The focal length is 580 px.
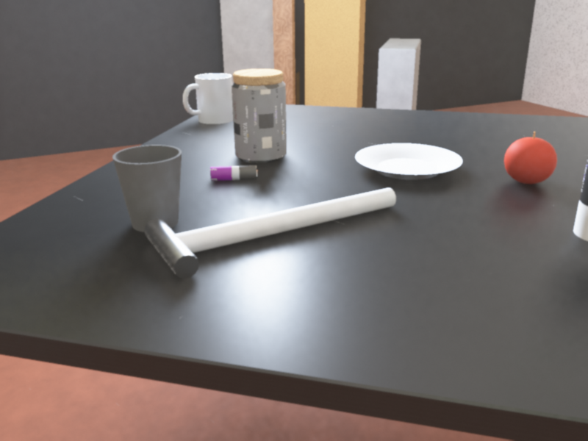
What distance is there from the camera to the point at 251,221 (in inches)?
26.39

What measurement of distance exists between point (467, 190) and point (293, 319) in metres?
0.415

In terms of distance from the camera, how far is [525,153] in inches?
32.14

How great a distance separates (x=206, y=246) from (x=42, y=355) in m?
0.205

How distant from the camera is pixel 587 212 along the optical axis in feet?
2.169

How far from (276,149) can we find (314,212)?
0.914 ft

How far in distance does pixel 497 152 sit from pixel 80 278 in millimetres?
725

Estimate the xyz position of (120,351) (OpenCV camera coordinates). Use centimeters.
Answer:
(-14.6, 11.1, 48.7)

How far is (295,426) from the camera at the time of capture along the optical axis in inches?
49.62

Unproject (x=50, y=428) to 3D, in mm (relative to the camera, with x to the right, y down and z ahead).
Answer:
(-535, 456, 1264)

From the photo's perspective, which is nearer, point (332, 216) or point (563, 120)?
point (332, 216)

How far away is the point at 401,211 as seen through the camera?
0.758m

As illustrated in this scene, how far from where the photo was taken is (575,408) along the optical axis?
0.412 metres

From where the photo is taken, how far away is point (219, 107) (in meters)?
1.206

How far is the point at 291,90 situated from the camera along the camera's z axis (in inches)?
114.90

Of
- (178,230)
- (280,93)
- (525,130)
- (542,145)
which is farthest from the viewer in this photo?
(525,130)

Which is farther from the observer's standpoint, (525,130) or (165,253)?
(525,130)
